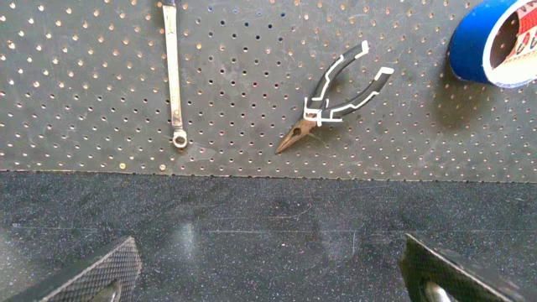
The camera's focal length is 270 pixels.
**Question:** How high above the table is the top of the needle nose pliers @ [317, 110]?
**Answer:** 16.6 cm

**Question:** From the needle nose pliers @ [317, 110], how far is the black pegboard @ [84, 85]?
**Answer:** 27.1 cm

